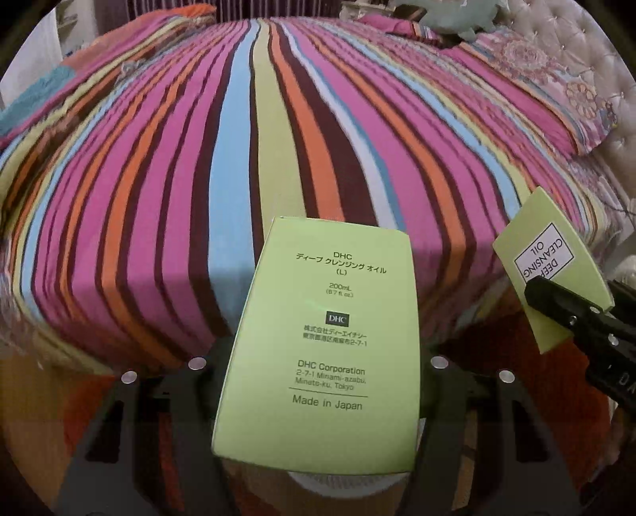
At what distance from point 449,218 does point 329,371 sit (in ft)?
0.518

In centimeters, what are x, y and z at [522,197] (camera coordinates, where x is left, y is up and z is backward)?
(-22.8, 6.7, -19.6)

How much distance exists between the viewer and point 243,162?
6.85 inches

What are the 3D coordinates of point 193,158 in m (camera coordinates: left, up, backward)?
(0.103, 0.083, -0.175)

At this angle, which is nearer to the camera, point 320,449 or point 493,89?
point 320,449

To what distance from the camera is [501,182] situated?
198 millimetres

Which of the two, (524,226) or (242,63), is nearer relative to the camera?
(524,226)

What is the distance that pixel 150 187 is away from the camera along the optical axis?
0.161m

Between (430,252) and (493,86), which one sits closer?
(430,252)

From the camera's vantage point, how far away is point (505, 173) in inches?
8.19

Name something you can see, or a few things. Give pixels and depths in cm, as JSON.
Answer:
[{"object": "light green DHC carton", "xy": [326, 318], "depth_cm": 7.3}]

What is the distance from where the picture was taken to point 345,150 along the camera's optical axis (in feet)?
0.616

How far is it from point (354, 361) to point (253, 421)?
0.108 ft

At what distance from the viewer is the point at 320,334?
70 mm

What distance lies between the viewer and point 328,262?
0.087 metres

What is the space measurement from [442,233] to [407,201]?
3.6 centimetres

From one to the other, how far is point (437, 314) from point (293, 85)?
0.314 meters

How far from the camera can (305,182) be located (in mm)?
169
